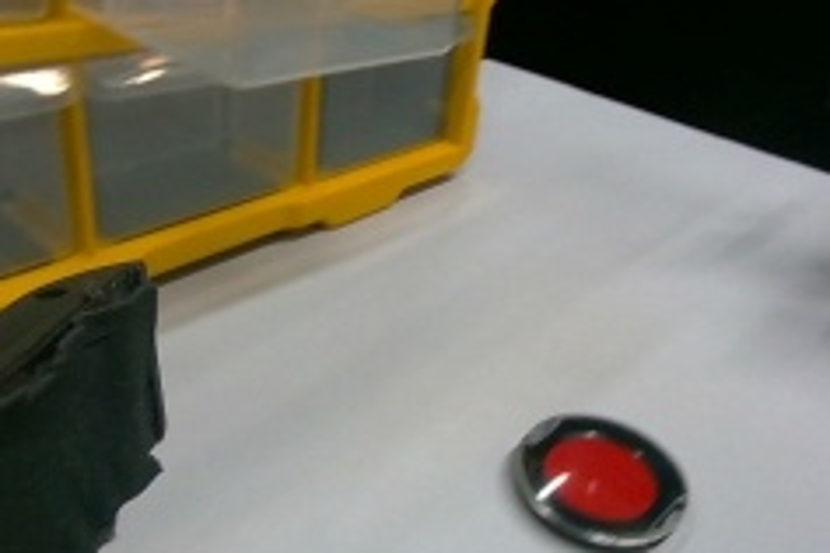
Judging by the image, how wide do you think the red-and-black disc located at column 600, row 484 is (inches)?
Just about 2.3 inches.
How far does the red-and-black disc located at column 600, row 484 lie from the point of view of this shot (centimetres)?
The red-and-black disc located at column 600, row 484 sits about 26.8 centimetres away.
